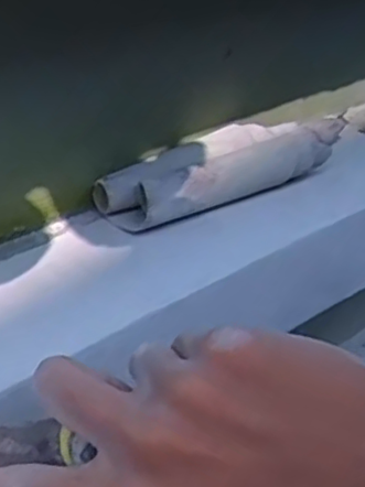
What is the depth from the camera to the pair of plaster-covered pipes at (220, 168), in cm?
43.4
